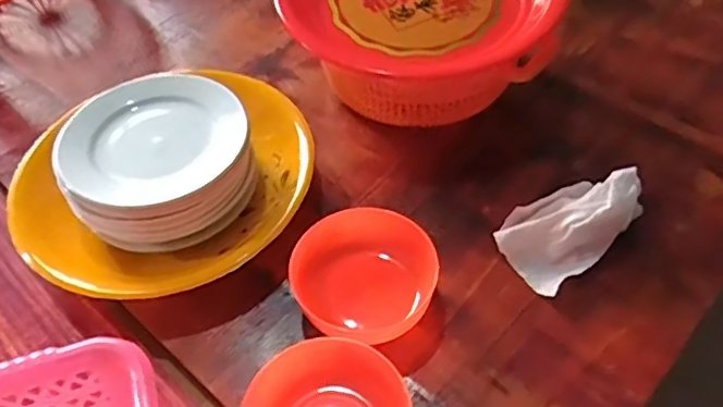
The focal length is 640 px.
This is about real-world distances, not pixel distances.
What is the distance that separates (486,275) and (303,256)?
14.2 cm

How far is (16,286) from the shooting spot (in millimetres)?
504

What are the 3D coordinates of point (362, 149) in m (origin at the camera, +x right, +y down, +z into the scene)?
(0.001, -0.050, 0.586)

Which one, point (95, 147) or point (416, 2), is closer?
point (95, 147)

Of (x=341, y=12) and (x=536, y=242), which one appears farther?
(x=341, y=12)

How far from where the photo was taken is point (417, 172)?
549 millimetres

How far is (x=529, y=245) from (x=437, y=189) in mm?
93

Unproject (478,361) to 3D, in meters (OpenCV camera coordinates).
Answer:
(0.082, 0.111, 0.446)

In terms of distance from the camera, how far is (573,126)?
0.570 metres

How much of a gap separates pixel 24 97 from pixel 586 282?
0.571 m

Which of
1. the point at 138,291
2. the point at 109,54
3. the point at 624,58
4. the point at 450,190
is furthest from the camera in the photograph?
the point at 109,54

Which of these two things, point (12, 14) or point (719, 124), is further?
point (12, 14)

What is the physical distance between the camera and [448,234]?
0.514m

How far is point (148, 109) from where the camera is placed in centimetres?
51.0

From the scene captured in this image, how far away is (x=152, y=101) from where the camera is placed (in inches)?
20.26

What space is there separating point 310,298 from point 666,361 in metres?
0.248

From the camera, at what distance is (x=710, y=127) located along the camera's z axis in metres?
0.567

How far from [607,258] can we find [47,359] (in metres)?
0.393

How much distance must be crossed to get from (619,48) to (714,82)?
0.094 meters

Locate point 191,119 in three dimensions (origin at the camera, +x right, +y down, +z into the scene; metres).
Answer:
(-0.137, -0.068, 0.511)

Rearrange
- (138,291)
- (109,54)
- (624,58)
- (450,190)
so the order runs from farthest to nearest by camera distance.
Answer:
(109,54) > (624,58) > (450,190) > (138,291)

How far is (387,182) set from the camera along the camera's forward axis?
556 mm

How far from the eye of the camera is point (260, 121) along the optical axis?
1.892 ft
